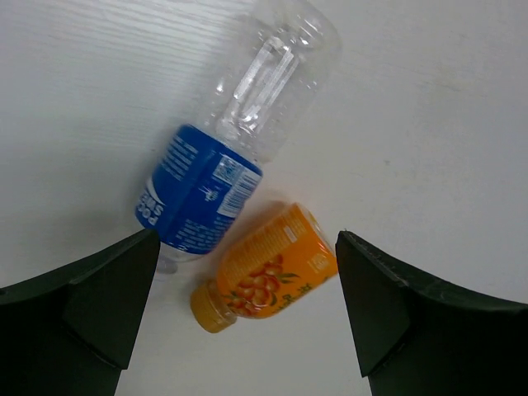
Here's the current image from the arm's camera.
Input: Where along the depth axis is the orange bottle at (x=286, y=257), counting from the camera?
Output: 222 mm
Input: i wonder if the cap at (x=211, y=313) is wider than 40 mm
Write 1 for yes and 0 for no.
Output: 0
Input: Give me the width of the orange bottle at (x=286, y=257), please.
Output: 58 mm
